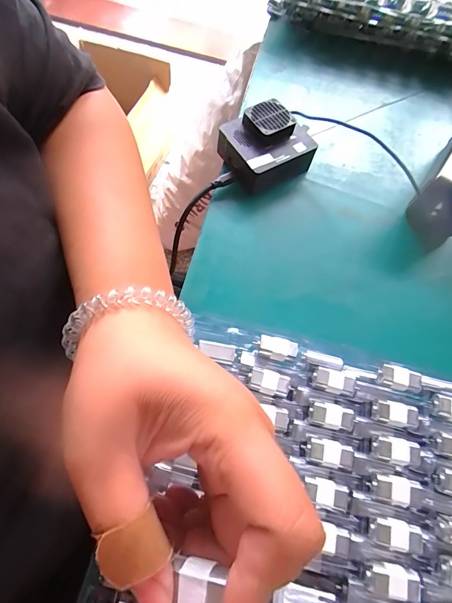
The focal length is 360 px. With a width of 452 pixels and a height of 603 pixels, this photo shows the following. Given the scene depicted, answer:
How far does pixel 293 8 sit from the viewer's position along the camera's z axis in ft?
1.48

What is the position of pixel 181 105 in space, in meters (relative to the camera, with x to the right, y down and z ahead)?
(-0.207, -0.897, 1.564)

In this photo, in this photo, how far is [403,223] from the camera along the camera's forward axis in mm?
361

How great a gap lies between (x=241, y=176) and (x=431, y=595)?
339mm

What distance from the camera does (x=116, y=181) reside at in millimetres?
210

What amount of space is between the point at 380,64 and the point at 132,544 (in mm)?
570

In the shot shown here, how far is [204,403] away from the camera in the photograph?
0.12 meters

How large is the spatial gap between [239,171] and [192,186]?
0.59 meters

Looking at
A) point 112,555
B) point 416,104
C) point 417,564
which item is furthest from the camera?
point 416,104

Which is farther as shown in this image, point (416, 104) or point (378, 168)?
point (416, 104)

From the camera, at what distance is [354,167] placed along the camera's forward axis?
39.0cm

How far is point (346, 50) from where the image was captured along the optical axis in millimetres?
467

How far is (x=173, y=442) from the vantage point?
126 mm

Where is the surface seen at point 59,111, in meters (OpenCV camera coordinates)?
(-0.106, -0.121, 0.214)

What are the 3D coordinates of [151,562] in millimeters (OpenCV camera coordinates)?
(-24, 82, 120)

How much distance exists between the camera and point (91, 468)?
12.1cm

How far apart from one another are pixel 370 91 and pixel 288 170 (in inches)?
7.63

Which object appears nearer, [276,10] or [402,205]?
[402,205]

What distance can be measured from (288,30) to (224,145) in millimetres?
266

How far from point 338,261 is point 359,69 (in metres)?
0.30

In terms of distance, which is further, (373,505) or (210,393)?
(373,505)

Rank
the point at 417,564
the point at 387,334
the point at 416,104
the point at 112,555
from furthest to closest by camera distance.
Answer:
1. the point at 416,104
2. the point at 387,334
3. the point at 417,564
4. the point at 112,555

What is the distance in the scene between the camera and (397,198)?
1.230 feet
